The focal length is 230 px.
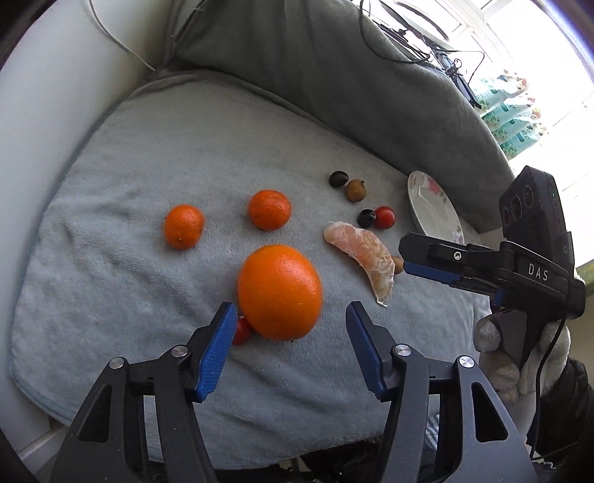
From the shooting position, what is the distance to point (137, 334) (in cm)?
13.8

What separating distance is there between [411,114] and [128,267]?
1.270 feet

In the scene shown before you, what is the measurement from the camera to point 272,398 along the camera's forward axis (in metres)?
0.162

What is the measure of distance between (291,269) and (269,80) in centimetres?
29.0

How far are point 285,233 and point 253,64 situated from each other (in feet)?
0.831

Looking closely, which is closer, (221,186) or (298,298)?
(298,298)

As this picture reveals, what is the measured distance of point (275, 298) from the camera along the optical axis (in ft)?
0.486

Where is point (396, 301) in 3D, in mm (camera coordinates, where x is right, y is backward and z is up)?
(130, -261, -70)

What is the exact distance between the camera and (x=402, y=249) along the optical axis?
0.440 feet

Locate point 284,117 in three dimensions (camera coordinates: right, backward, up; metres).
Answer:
(-0.011, -0.299, 0.189)

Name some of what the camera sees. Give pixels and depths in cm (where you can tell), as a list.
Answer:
- grey towel (149, 156): 19.3 cm
- large orange (279, 292): 14.9 cm
- small red tomato (241, 330)
- peeled pomelo segment (366, 257): 24.3 cm
- grey rolled blanket (352, 81): 24.5 cm

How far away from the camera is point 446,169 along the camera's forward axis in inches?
13.83

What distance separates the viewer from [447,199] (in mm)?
384

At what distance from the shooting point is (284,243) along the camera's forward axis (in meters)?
0.226

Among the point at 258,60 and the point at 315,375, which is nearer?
the point at 315,375

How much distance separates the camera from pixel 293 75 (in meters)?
0.258

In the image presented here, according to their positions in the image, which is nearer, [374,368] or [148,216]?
[374,368]

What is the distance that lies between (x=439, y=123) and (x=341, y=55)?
0.177 m
